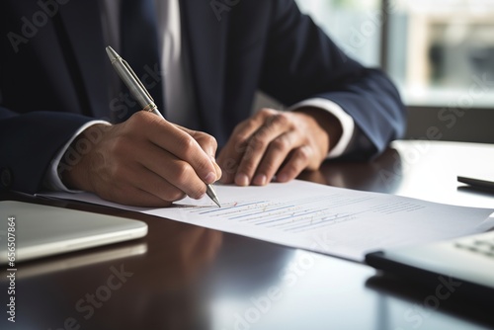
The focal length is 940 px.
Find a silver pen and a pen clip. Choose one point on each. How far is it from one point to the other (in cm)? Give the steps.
Silver pen: pixel (143, 97), depth ≈ 65.3 cm
Pen clip: pixel (136, 78), depth ≈ 65.4 cm
Difference in the image plane ≈ 1.4 cm
Depth difference = 65.4 - 65.3 = 0.1 cm
Distance = √(difference in the image plane² + depth difference²) = √(1.4² + 0.1²) = 1.4 cm
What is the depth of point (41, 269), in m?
0.49
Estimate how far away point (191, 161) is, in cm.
61.0
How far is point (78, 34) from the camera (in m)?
0.86
